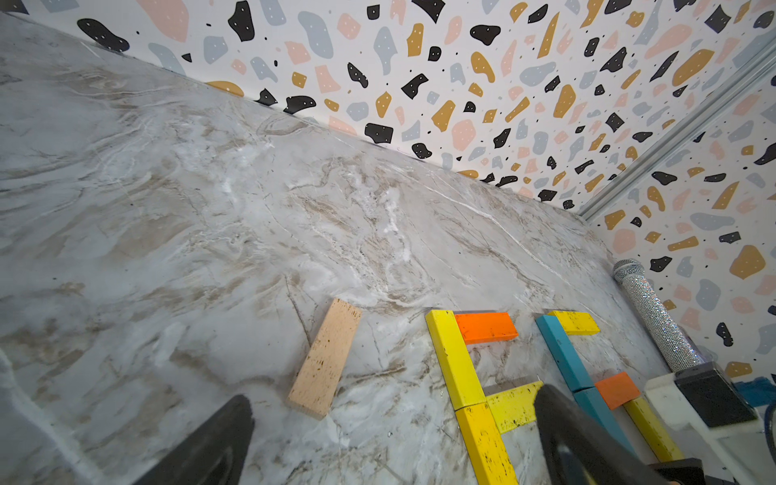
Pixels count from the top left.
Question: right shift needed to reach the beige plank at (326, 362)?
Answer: No.

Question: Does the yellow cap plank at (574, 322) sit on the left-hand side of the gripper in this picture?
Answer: No.

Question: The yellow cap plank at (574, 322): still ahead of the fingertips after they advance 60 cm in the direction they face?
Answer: No.

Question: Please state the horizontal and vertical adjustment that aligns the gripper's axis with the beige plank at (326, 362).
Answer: In the gripper frame, pointing the fingers straight at the beige plank at (326, 362) calls for a shift of 4.4 cm to the left and 7.9 cm down.

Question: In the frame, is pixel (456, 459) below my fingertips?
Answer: Yes.

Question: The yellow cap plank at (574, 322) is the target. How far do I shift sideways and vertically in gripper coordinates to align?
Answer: It's 27.7 cm to the right and 17.4 cm down in the gripper's frame.

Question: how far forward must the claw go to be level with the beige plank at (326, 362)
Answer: 9.0 cm or so.

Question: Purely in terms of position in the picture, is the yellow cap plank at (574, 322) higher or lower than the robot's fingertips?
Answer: In the picture, the yellow cap plank at (574, 322) appears higher than the robot's fingertips.

